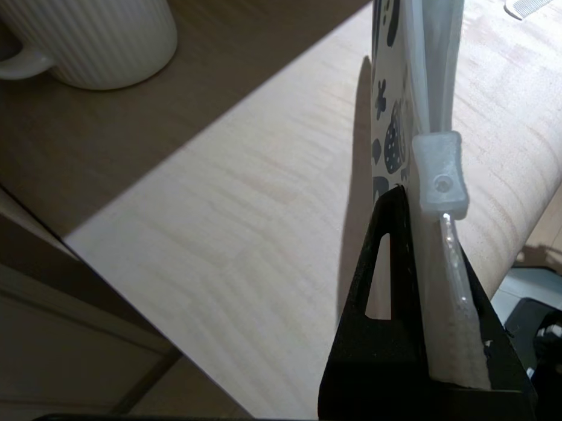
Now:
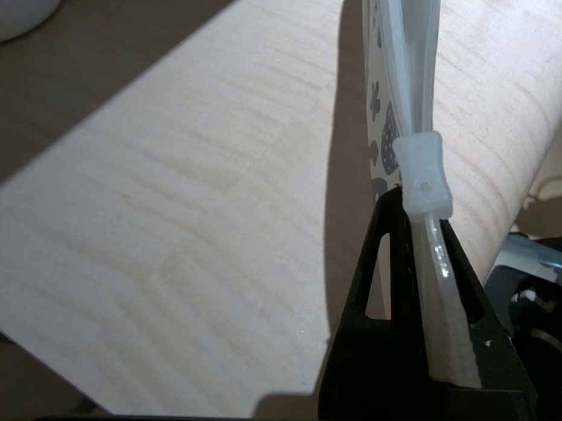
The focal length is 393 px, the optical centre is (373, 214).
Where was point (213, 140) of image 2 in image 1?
[279, 164]
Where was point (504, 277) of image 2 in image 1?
[530, 310]
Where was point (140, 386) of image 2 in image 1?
[216, 345]
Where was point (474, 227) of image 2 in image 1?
[485, 245]
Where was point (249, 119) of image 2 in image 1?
[307, 148]
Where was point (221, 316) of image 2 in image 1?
[278, 299]
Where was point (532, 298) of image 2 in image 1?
[559, 333]
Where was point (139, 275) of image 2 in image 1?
[219, 263]
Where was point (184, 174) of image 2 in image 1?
[256, 188]
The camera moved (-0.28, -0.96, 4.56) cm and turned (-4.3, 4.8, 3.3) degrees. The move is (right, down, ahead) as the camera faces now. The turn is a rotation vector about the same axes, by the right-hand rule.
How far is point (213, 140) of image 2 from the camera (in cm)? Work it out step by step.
In image 1: (279, 164)
Lens distortion: small
With the camera's turn undone = (279, 164) rotated by (4.3, -4.8, -3.3) degrees = (238, 139)
Disparity in x = 238 - 213 = 25 px
Pixels from centre = 238 - 373 = -135 px
Depth = (focal length × move right - pixels from centre × move ahead) / disparity = (393 × (-0.28) - (-135) × 4.56) / 25 = (-110.04 - (-615.6)) / 25 = 505.56 / 25 = 20.2 cm
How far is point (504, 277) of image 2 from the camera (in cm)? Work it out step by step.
In image 1: (530, 310)
Lens distortion: small
With the camera's turn undone = (530, 310) rotated by (4.3, -4.8, -3.3) degrees = (495, 269)
Disparity in x = 495 - 504 = -9 px, too small to triangulate
Depth by eye ≈ 74.9 cm
